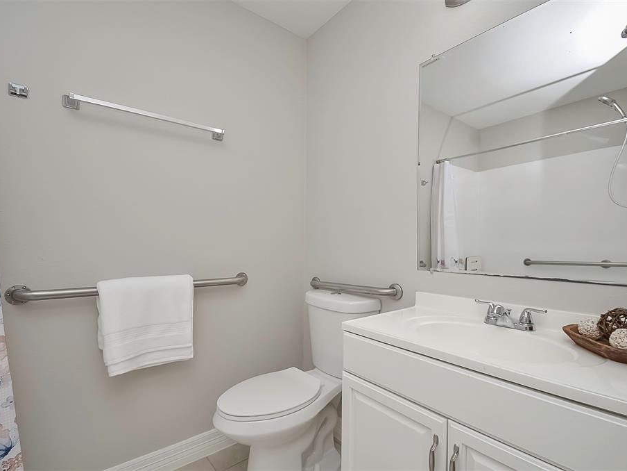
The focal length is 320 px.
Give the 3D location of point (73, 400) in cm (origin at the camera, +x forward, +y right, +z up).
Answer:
(133, -96, -67)

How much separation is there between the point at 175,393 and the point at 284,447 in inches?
23.6

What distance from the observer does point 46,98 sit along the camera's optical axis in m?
1.28

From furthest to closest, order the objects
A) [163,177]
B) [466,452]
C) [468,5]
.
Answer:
[163,177] > [468,5] > [466,452]

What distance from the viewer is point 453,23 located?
127 cm

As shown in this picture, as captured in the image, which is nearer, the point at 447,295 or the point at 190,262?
the point at 447,295

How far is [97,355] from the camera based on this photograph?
1.38 m

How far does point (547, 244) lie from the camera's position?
3.35 ft

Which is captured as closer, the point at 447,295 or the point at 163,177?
the point at 447,295

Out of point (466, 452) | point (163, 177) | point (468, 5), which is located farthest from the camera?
point (163, 177)

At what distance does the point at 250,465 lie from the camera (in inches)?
52.7

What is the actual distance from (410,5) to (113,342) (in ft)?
6.26

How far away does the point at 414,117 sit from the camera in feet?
4.59

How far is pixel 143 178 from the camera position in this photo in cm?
149

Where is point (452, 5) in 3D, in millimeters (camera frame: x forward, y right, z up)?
(1247, 556, 917)

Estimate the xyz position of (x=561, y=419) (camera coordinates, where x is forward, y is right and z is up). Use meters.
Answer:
(0.61, 0.49, -0.36)

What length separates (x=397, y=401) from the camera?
3.01 ft

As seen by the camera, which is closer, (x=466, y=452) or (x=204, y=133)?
(x=466, y=452)

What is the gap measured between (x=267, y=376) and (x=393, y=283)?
744 mm

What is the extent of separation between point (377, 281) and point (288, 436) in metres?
0.76

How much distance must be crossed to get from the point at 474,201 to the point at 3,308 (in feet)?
5.92

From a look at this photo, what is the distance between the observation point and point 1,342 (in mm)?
1059

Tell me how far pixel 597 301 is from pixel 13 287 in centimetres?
195
